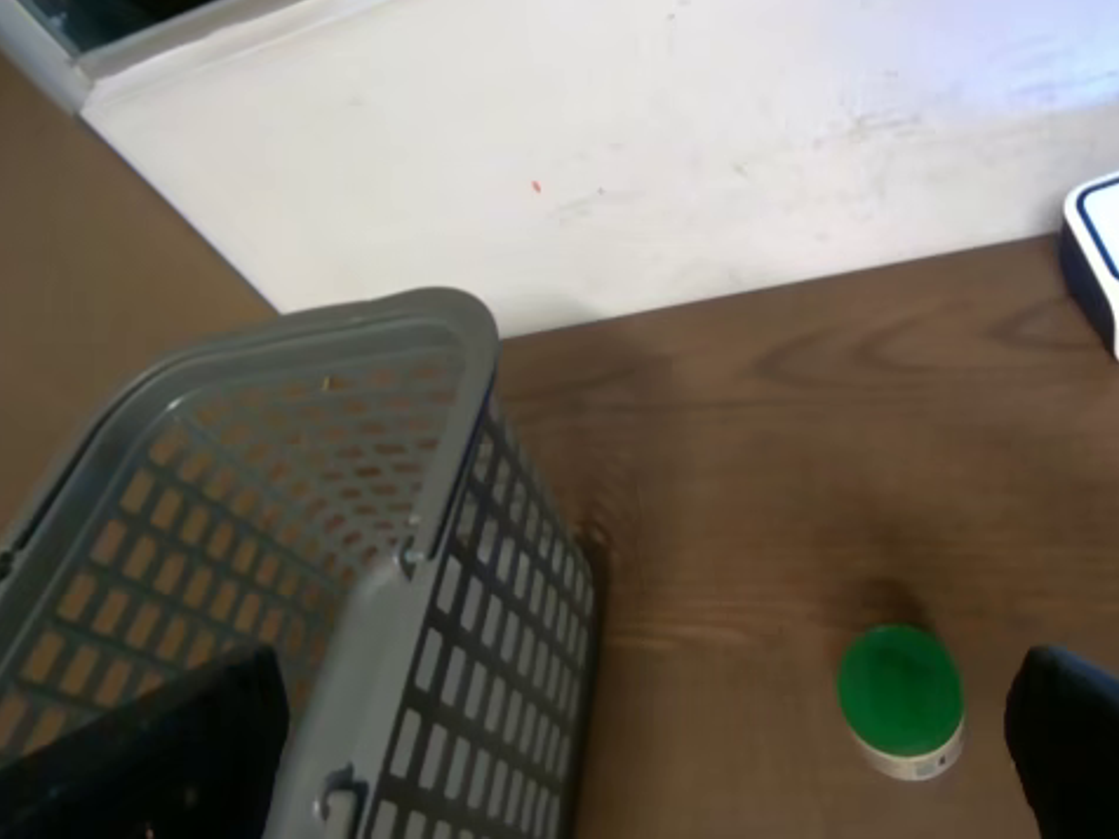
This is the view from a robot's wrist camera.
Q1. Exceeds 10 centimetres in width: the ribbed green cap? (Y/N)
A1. N

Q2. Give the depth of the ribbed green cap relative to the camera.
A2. 41.4 centimetres

